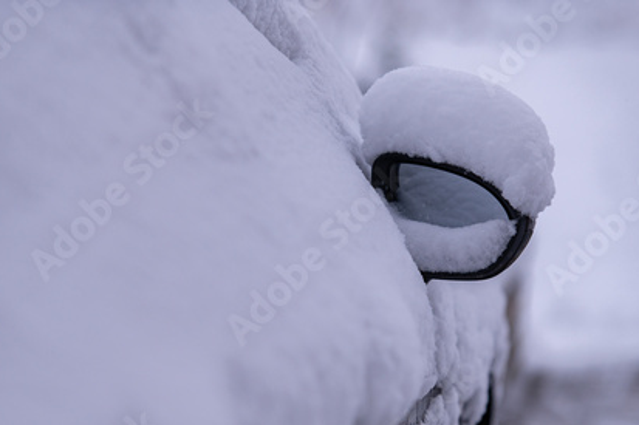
The camera sees the side mirror glass at a depth of 1.378 meters.
The camera sees the black mirror trim at a depth of 1.292 meters.
The camera sees the point at [155, 357] at a depth of 0.889 meters.
The camera sees the snow cap on mirror at a depth of 1.261 meters.
The camera sees the point at [293, 402] at a depth of 0.936 meters.
The camera sees the point at [87, 16] at a depth of 1.031 meters.
Looking through the camera, the point at [13, 87] is about 0.966 meters away.
